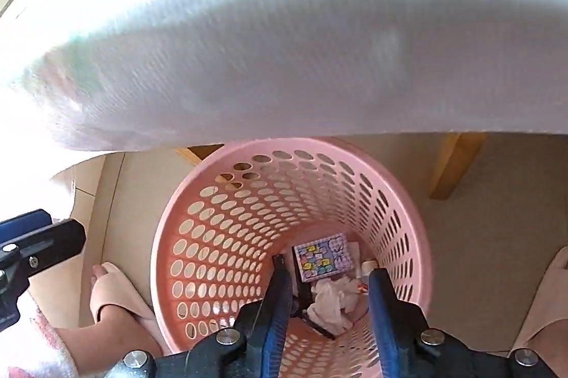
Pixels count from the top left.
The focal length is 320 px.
What is the direct line distance between the pink perforated basket at pixel (208, 260) and the dark strip at pixel (312, 321)? Roughly is fine.
=> 18 cm
Estimate the distance that separates the small printed card at pixel (322, 256) and the crumpled pinkish-white tissue at pixel (333, 303). Roughly is fine.
=> 7 cm
With the gripper opened to 10 cm, will the small printed card fit between the fingers?
=> Yes
Which is closer: the small printed card, the pink perforated basket?
=> The pink perforated basket
